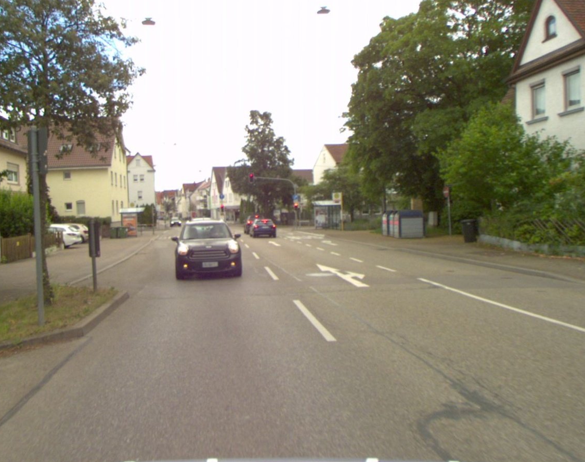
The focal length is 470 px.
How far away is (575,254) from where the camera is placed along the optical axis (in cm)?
1480

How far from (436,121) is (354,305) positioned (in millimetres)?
18694

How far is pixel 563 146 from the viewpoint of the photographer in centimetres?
1937

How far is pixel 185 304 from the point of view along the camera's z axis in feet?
30.7

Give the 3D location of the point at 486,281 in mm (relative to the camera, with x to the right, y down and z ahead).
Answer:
(4765, 1280, 13198)

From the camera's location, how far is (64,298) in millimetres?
9111

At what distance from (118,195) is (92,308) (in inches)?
1675

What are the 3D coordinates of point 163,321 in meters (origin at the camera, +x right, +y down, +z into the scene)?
(-2.22, 1.51, 7.65)

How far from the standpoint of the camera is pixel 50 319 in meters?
6.99

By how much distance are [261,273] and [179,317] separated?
6.63 metres

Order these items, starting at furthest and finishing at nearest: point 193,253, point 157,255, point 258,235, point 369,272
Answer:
point 258,235 > point 157,255 > point 369,272 > point 193,253

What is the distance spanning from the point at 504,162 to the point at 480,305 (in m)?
9.86

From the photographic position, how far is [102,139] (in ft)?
26.3

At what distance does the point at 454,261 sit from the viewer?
17.2m

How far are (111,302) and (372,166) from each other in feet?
93.9

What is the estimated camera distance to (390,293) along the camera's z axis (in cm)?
1075

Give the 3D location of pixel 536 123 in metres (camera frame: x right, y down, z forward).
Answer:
(9.40, -4.31, 20.83)

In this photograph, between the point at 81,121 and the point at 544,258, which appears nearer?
the point at 81,121

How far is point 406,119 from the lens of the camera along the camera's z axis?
1332 inches

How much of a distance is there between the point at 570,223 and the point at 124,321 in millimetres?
13500

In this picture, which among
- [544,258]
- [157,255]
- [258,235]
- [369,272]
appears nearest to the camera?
[369,272]

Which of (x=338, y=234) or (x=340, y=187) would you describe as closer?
(x=338, y=234)

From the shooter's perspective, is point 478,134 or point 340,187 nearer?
point 478,134
